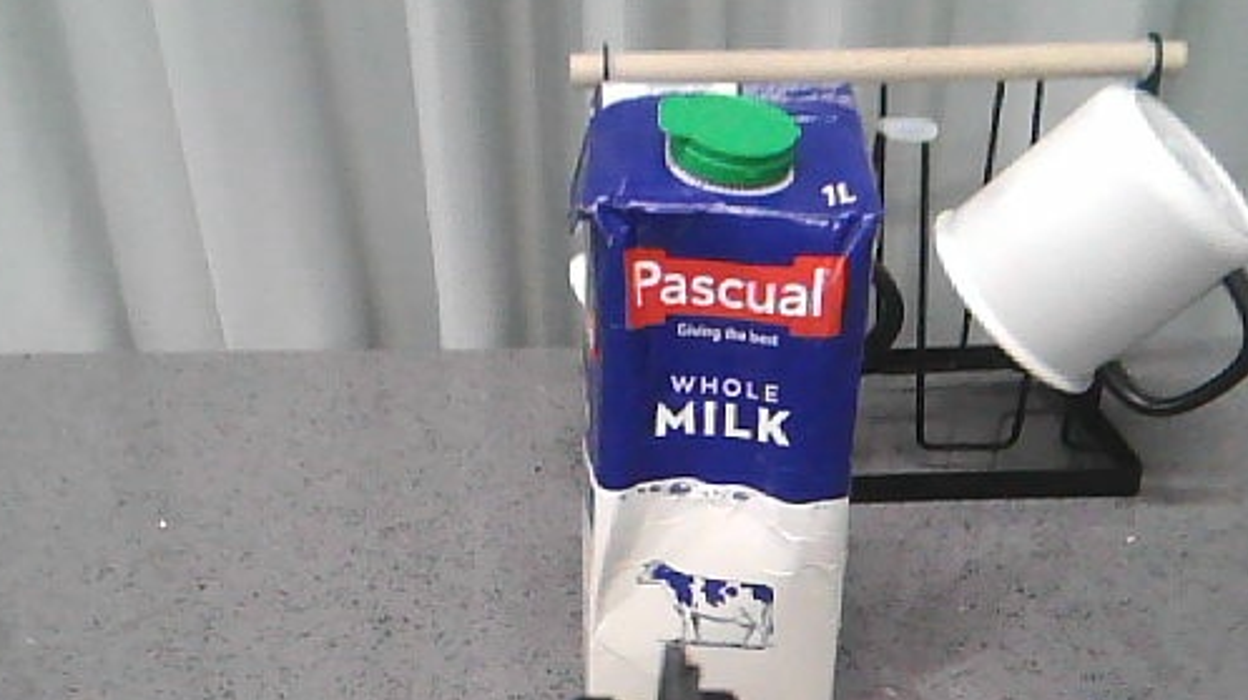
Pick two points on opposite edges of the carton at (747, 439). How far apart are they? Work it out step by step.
Real span ≈ 7.0 cm
Edge pixels: (586, 439), (849, 439)
Apparent span = 849 - 586 = 263 px
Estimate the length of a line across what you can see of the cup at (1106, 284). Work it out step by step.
Real span ≈ 10.3 cm
Edge pixels: (1013, 357), (1233, 186)
Apparent span = √((1233 - 1013)² + (357 - 186)²) = 279 px
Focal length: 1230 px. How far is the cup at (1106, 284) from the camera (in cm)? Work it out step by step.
Depth = focal length · real span / apparent span = 1230 · 10.3 / 279 = 45.4 cm
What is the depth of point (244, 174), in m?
0.636
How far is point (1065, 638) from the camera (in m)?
0.461
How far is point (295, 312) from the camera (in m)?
0.680
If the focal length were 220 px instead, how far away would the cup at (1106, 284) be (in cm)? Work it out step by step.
Depth = focal length · real span / apparent span = 220 · 10.3 / 279 = 8.1 cm
